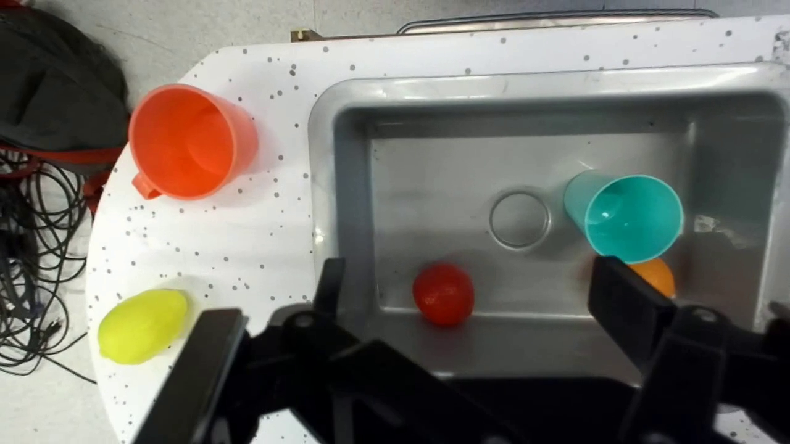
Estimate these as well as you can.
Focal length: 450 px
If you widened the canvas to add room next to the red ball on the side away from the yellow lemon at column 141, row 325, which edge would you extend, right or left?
right
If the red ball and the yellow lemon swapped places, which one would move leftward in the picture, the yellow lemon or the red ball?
the red ball
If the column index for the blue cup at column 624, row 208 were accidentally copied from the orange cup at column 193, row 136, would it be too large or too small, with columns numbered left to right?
too small
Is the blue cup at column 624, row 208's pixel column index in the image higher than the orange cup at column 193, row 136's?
yes
